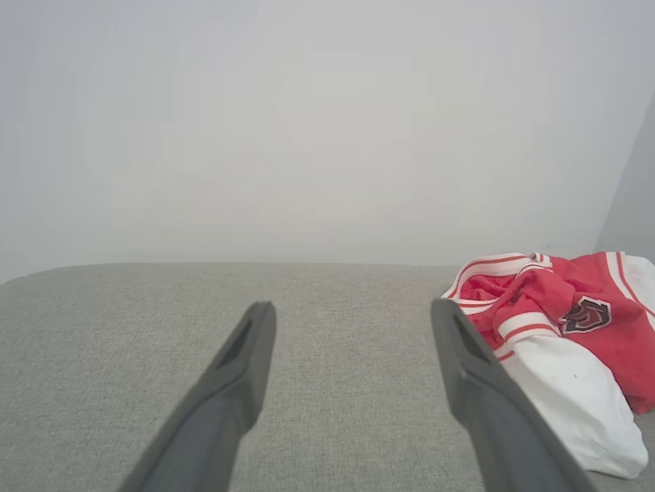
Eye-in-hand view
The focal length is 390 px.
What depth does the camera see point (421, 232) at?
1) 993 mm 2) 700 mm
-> 2
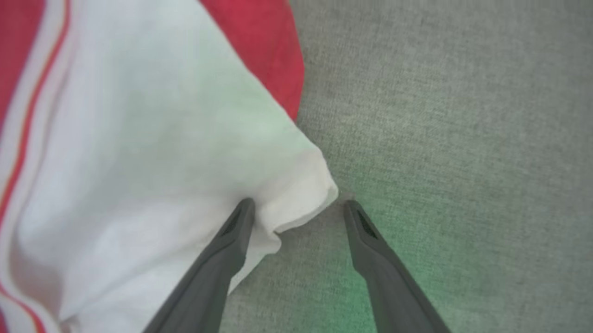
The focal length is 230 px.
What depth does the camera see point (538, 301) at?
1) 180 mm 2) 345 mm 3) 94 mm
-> 3
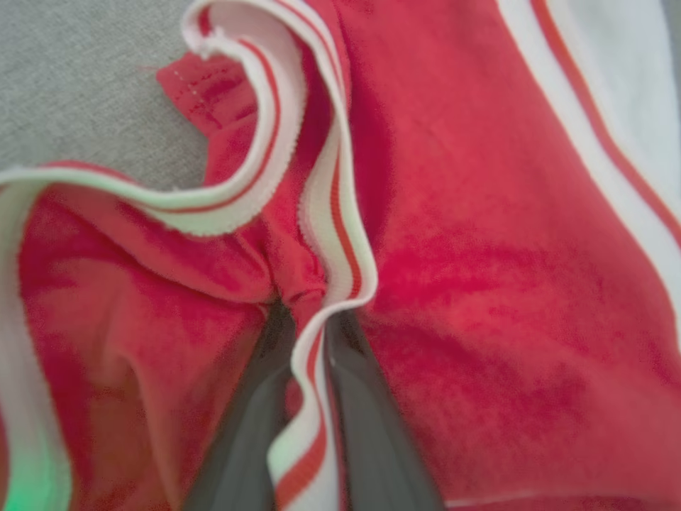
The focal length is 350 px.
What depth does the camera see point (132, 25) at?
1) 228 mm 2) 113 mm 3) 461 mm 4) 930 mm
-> 2
